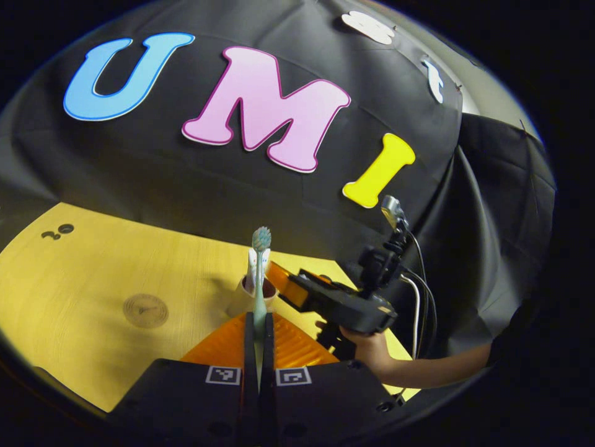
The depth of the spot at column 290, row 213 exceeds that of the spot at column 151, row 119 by 32.1 cm.
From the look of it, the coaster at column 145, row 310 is 26.0 cm from the camera.
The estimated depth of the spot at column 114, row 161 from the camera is 32.1 cm.
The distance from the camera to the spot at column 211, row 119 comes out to 36.6 cm.
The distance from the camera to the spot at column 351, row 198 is 65.1 cm.
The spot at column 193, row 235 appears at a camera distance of 58.3 cm.
